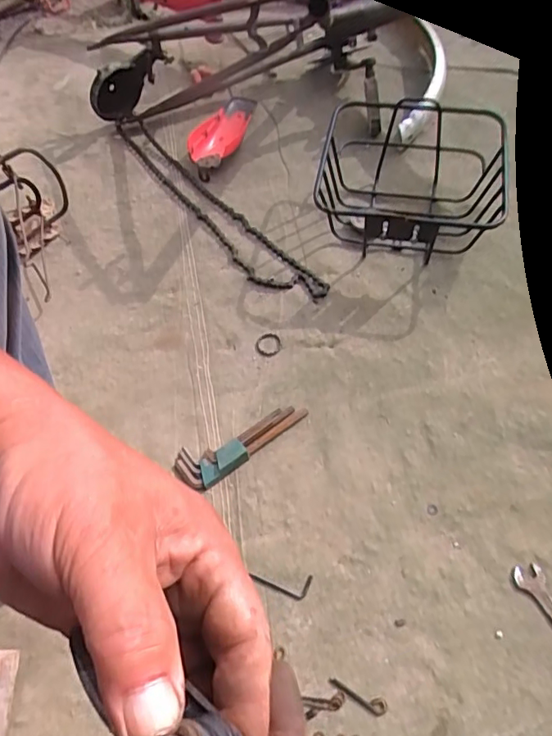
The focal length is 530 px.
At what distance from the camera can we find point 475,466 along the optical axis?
2.141 ft

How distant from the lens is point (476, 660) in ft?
1.83

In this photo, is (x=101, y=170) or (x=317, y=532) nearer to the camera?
(x=317, y=532)

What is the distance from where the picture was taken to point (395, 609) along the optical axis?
58.5 centimetres

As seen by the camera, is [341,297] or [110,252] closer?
[341,297]

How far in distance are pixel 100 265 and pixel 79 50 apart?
54.4 centimetres

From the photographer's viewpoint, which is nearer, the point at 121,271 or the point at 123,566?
the point at 123,566

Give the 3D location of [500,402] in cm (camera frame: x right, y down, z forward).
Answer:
(29.5, 4.5, 69.1)

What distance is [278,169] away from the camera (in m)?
0.87

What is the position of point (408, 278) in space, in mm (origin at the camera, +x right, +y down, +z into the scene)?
(194, -132, 773)

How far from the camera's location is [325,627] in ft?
1.91

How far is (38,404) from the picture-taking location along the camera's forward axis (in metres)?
0.21

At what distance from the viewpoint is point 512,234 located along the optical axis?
2.587ft

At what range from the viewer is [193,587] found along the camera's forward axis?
194 millimetres

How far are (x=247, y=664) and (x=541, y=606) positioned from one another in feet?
1.70

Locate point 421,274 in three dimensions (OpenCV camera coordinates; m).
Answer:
(0.213, -0.138, 0.772)

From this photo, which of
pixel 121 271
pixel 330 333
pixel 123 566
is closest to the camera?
pixel 123 566

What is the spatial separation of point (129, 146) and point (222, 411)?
1.790ft

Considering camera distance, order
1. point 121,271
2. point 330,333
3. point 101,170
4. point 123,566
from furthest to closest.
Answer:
point 101,170, point 121,271, point 330,333, point 123,566

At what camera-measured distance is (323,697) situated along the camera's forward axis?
1.808 feet

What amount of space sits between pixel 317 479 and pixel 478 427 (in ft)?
0.72

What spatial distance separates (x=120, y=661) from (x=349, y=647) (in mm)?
498

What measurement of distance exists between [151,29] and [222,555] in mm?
854
